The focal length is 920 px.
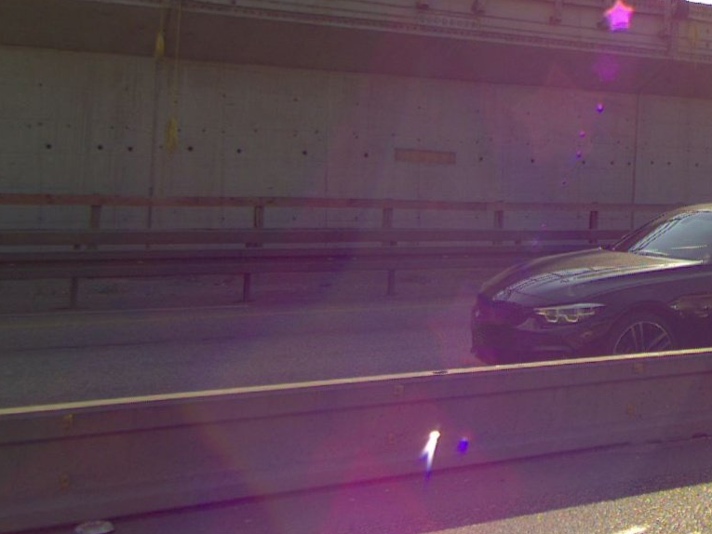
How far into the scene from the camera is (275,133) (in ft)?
53.7

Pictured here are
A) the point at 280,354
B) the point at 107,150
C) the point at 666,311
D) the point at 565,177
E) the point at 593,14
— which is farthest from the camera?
the point at 565,177

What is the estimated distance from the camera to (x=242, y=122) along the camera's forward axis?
1618 cm

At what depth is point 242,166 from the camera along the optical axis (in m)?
16.2

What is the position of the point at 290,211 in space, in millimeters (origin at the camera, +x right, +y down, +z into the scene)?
(-1070, -945, 16563)

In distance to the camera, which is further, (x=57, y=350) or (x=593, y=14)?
(x=593, y=14)

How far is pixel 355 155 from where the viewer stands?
663 inches

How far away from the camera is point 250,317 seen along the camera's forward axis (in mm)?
10517

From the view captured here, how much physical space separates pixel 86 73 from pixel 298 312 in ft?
21.8

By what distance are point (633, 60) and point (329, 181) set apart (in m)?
6.50

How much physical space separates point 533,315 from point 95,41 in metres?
10.7

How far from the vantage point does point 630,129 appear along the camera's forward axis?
1862 centimetres

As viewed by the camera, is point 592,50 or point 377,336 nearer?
point 377,336

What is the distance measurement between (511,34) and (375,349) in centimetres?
965

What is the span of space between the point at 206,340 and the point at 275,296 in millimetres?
3442

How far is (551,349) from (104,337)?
14.6ft

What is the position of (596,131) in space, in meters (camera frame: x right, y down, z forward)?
(4.95, -2.69, 18.41)

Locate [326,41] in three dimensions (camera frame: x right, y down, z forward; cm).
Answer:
(-48, -372, 1595)

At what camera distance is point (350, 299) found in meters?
12.1

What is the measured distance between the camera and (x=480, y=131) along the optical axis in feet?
57.6

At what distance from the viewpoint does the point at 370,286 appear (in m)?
13.5

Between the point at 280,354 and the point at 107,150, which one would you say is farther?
the point at 107,150

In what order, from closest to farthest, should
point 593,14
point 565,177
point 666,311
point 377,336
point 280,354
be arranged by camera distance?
point 666,311 → point 280,354 → point 377,336 → point 593,14 → point 565,177
